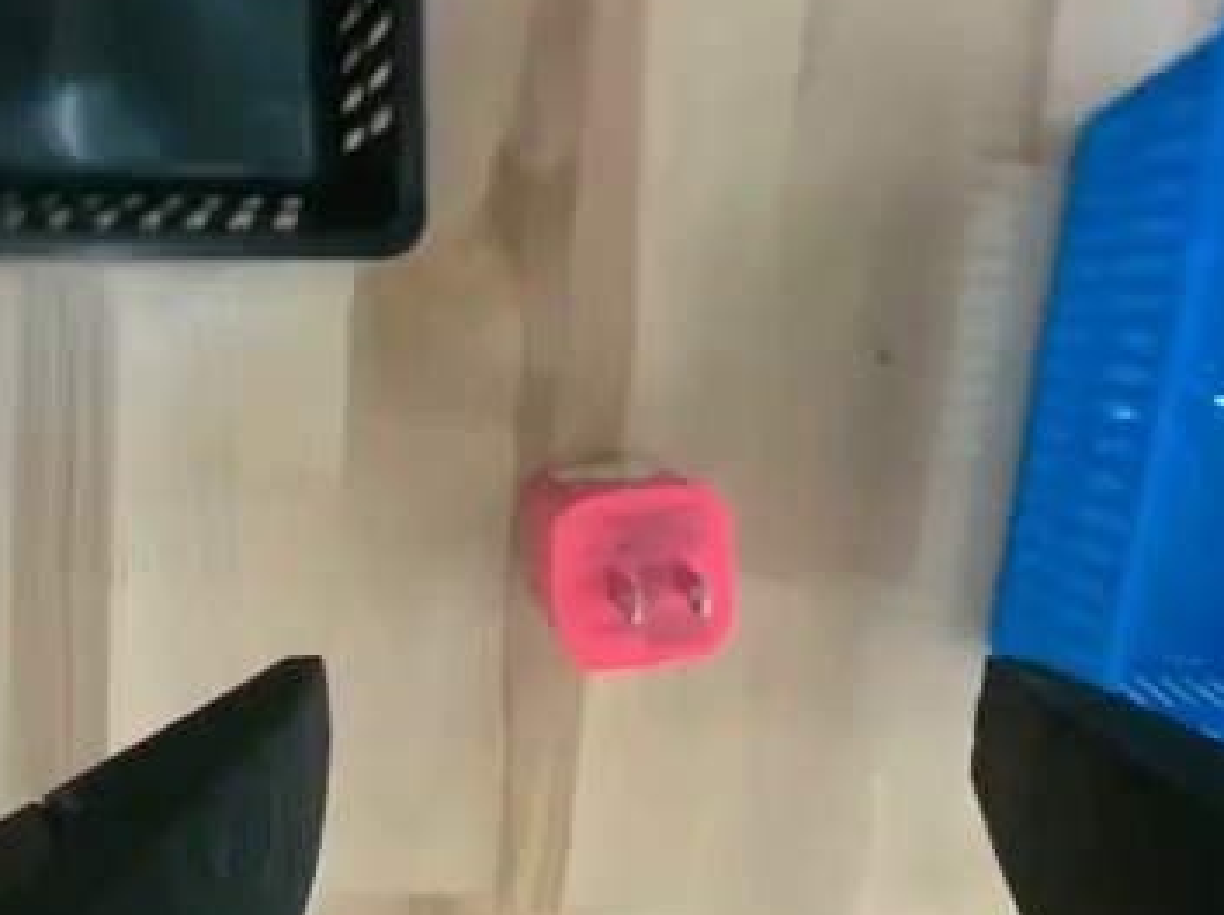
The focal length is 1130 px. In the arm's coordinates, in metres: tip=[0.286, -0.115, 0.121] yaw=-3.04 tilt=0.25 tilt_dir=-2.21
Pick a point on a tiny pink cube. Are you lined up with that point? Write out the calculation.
Tiny pink cube: at (629, 566)
Where the gripper would land: (522, 517)
Gap right in the picture ≈ 0.017 m
Gap up in the picture ≈ -0.007 m
Picture right, in the arm's axes = (cos(yaw), sin(yaw)) = (cos(-3.04), sin(-3.04)) = (-0.995, -0.101)
Picture up, in the arm's axes = (-sin(yaw), cos(yaw)) = (0.101, -0.995)
Move = gap right × picture right + gap up × picture up = 0.017 × (-0.995, -0.101) + (-0.007) × (0.101, -0.995) = (-0.018, 0.005) m
New position = tip + move = (0.286, -0.115) + (-0.018, 0.005) = (0.268, -0.110) m
Length of the move = √((-0.018)² + 0.005²) = 0.019 m
Lined up (within 0.02 m)? 0.019 < 0.02, so yes
